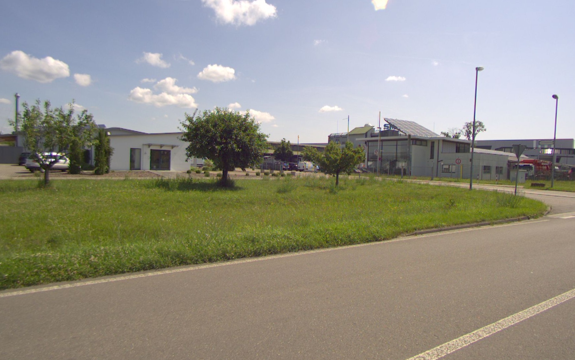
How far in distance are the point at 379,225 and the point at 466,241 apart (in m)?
1.87

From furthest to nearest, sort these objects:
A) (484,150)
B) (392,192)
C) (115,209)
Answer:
(484,150), (392,192), (115,209)

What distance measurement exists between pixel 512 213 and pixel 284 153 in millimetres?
67748

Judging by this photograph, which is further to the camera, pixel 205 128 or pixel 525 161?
pixel 525 161

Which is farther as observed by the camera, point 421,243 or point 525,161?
point 525,161

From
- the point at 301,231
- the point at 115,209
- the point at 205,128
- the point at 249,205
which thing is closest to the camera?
the point at 301,231

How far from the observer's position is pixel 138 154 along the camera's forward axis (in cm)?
3786

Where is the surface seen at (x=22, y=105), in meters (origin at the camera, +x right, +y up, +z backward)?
(-10.25, 2.76, -12.99)

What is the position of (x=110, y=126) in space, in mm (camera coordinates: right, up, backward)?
(-27070, 7867, -51630)

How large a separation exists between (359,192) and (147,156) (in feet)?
90.6

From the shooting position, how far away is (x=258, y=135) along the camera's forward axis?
18.4m

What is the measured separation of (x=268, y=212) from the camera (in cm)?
1236

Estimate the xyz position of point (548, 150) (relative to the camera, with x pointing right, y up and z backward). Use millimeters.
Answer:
(23922, 2629, -31694)

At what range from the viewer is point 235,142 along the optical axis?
16635mm

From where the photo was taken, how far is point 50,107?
44.3 feet

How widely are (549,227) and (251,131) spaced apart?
41.4ft

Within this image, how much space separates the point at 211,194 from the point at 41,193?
586 cm

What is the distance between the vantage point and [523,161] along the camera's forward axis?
58.4 meters

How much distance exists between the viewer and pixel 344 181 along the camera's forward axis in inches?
893

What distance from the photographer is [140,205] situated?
450 inches

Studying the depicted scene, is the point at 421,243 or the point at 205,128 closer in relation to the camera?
the point at 421,243

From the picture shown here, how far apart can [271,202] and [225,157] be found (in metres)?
3.59

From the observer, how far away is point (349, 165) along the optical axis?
23132mm
